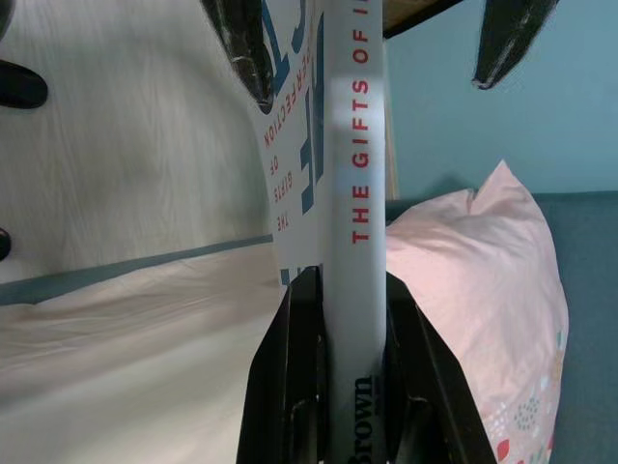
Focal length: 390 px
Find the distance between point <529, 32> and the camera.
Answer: It's 8.5 centimeters away.
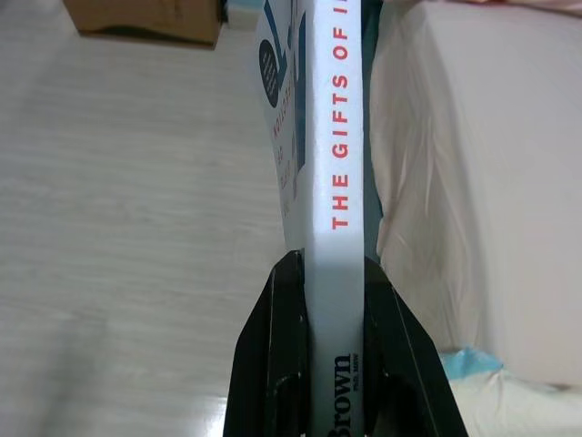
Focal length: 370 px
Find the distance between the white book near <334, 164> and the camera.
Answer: It's 7.8 centimeters away.
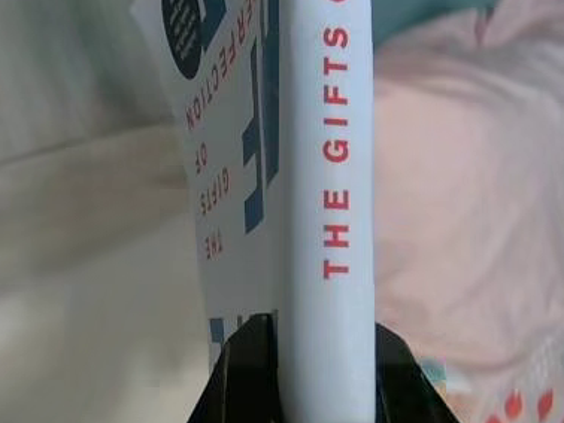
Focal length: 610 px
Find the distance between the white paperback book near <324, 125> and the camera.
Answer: It's 7.7 centimeters away.
